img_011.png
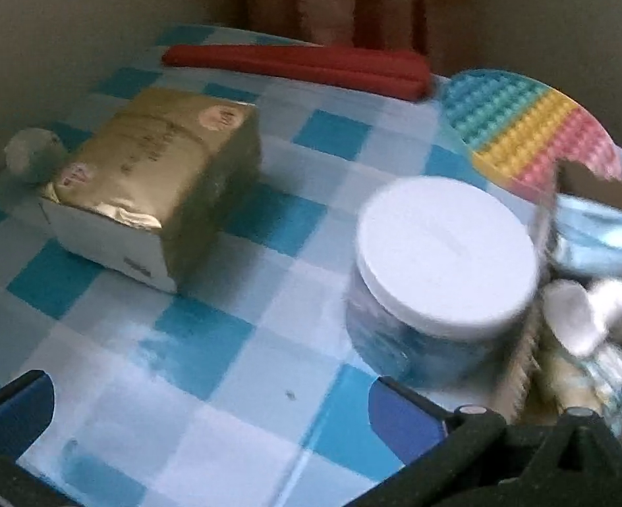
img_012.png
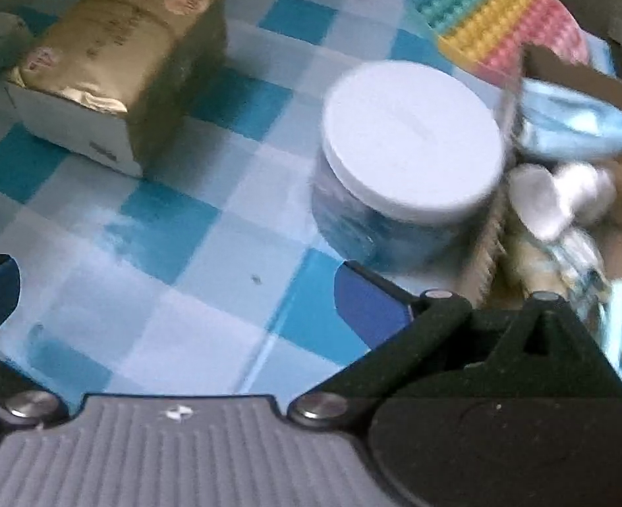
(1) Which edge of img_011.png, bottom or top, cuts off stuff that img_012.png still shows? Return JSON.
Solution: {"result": "bottom"}
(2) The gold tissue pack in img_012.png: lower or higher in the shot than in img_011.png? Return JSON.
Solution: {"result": "higher"}
